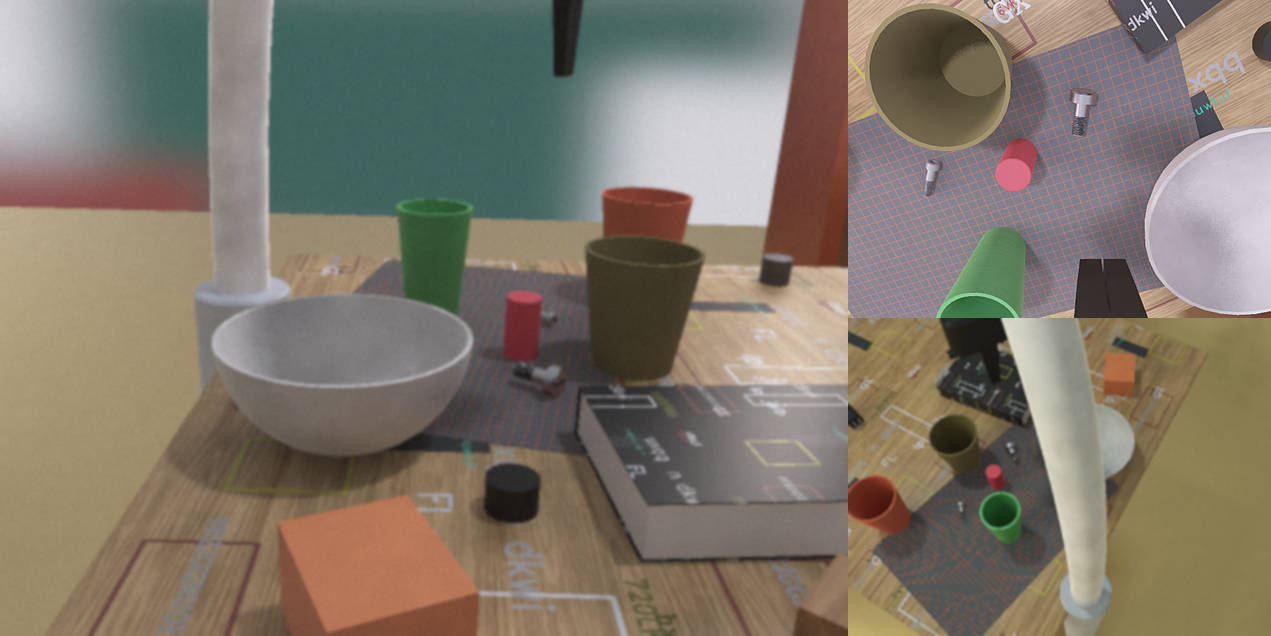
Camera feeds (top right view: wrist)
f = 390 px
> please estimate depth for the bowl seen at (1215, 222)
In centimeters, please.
37.5 centimeters
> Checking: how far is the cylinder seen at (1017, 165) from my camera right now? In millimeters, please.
309 millimeters
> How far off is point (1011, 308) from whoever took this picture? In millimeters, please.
290 millimeters
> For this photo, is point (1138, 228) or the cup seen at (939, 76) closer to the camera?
the cup seen at (939, 76)
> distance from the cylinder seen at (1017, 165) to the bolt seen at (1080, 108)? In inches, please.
2.8 inches
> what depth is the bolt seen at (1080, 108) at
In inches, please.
12.8 inches
